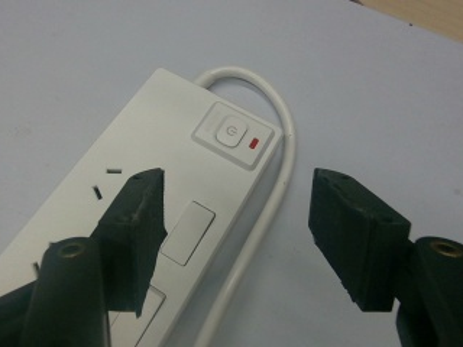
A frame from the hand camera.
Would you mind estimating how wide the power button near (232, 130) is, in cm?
about 1.3 cm

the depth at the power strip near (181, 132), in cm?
about 17.0 cm

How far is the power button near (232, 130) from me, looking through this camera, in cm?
about 16.9 cm

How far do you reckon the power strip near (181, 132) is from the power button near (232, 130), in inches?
about 1.1 in

